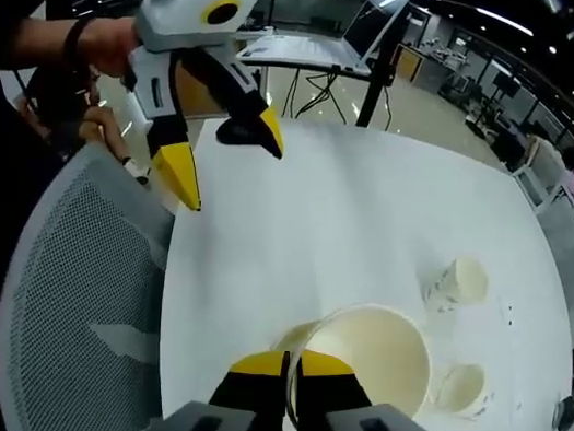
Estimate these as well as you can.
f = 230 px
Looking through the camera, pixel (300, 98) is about 2.043 m away.
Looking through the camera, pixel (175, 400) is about 0.166 m away.
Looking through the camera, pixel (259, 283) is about 0.264 m away.
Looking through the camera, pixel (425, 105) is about 2.783 m away.
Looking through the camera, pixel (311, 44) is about 0.480 m away.
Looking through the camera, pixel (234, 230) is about 0.303 m away.
